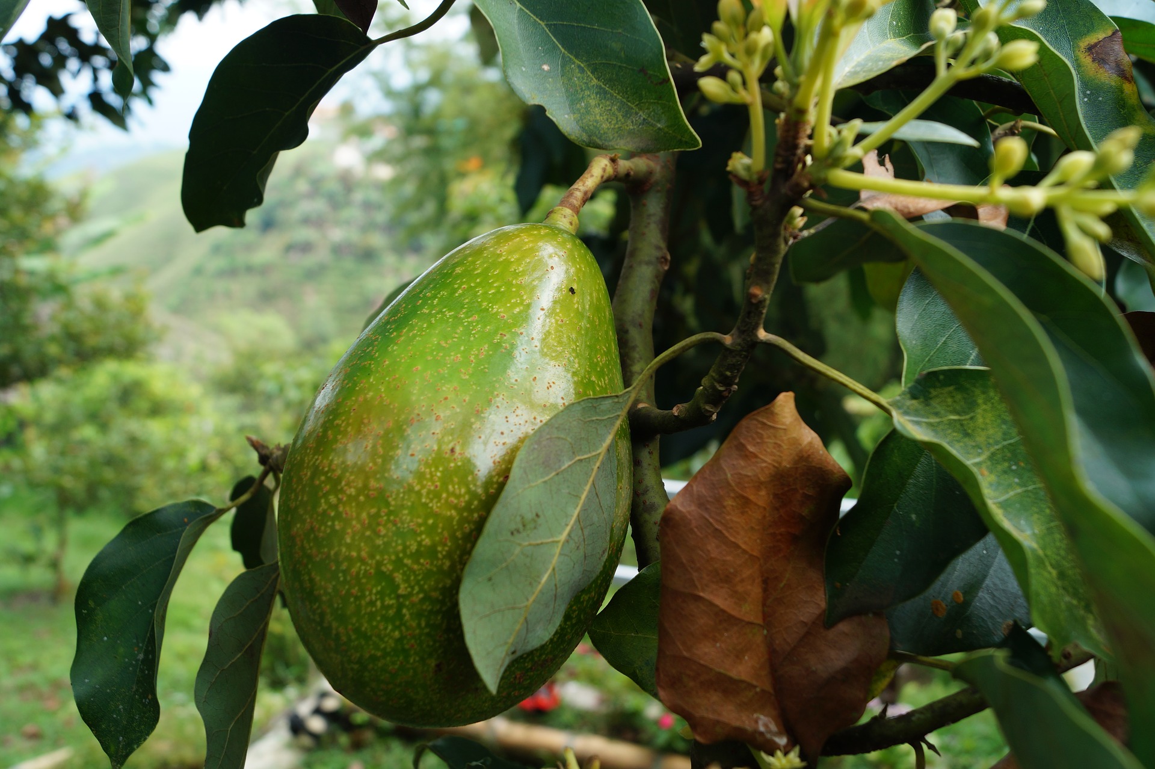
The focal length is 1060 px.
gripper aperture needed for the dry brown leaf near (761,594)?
about 62 millimetres
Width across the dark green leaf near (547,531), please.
about 33 millimetres
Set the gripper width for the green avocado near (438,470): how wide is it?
about 100 millimetres
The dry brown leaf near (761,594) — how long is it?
about 95 millimetres
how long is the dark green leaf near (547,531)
about 85 millimetres
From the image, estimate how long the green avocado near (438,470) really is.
about 150 millimetres
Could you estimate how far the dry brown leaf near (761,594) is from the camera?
about 302 millimetres
